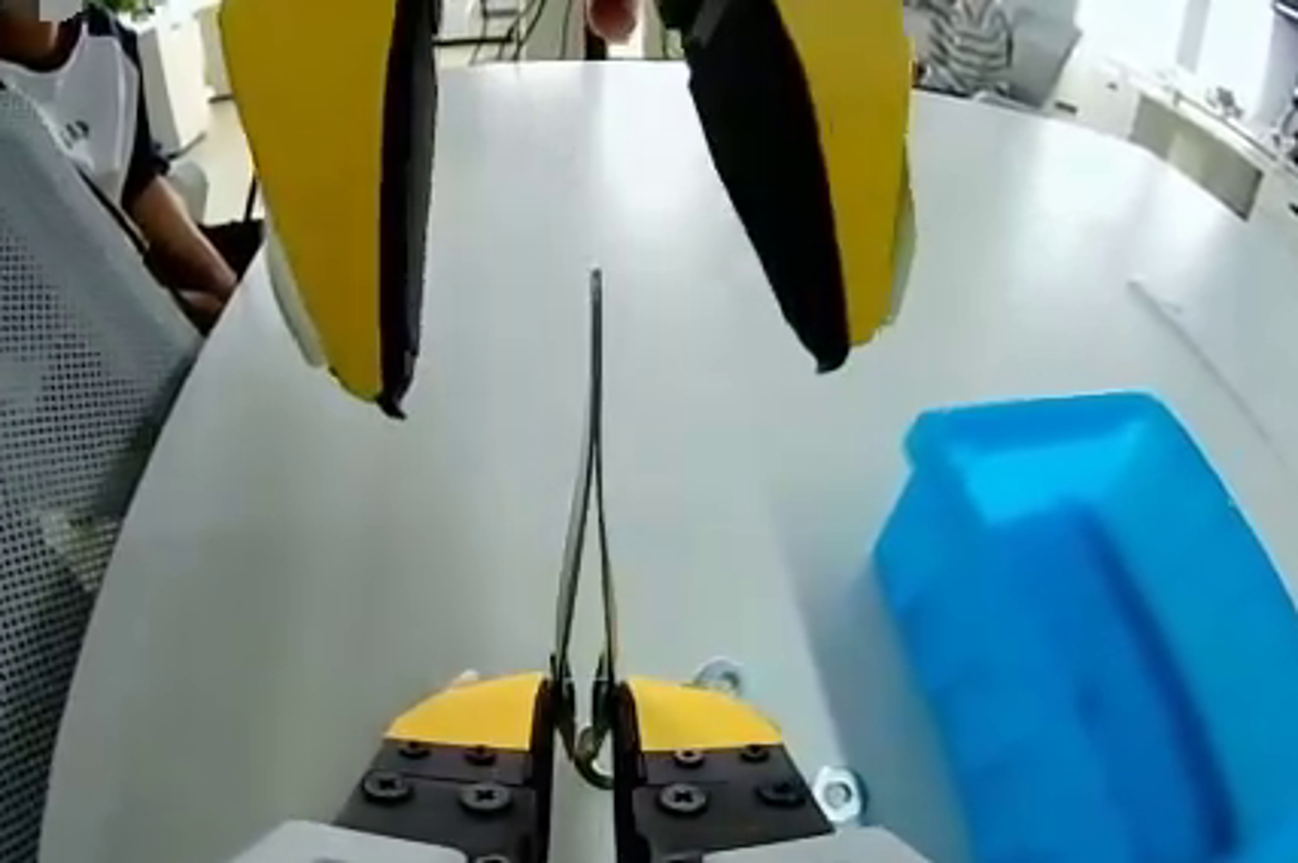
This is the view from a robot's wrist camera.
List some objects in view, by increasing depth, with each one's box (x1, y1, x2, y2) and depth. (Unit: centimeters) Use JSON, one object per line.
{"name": "metal nut", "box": [812, 766, 866, 827], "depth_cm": 12.8}
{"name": "metal nut", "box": [690, 656, 745, 696], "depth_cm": 15.4}

